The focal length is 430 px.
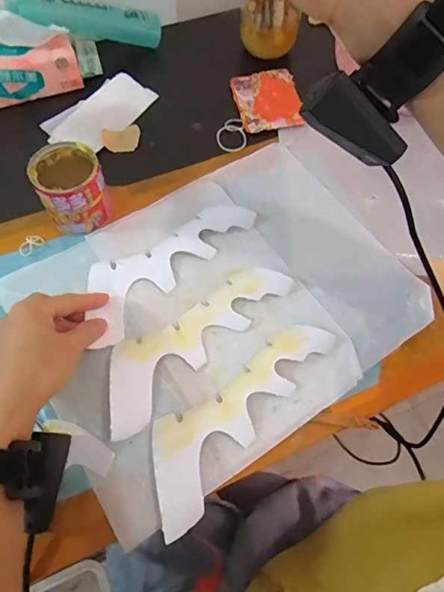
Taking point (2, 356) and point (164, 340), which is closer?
point (2, 356)

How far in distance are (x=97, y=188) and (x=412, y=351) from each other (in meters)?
0.339

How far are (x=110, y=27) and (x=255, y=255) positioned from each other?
0.374 meters

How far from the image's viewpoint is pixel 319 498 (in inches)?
20.98

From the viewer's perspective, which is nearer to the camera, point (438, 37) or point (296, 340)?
point (438, 37)

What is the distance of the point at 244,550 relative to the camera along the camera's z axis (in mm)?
456

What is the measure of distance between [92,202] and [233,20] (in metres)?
0.364

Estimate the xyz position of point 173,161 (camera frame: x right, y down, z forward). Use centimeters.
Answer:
(-5.9, -16.1, 51.3)

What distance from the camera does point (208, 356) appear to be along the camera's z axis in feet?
1.295

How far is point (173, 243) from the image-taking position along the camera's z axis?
0.444 metres

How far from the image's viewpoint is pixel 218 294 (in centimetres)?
41.9

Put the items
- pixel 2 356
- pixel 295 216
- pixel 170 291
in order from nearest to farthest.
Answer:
pixel 2 356
pixel 170 291
pixel 295 216

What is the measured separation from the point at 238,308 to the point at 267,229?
101mm

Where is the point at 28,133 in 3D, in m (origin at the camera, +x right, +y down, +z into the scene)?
(-0.250, -0.210, 0.554)

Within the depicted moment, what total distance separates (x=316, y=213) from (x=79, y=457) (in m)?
0.338

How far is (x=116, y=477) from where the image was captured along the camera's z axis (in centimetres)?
34.8

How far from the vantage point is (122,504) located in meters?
0.340

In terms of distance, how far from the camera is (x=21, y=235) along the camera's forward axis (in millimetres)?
456

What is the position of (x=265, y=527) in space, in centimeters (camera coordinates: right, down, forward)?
(4.9, 25.9, 47.9)

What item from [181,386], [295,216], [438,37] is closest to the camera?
[438,37]

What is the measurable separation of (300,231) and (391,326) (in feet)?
0.445

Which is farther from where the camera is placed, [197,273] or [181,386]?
[197,273]

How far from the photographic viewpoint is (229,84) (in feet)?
1.850
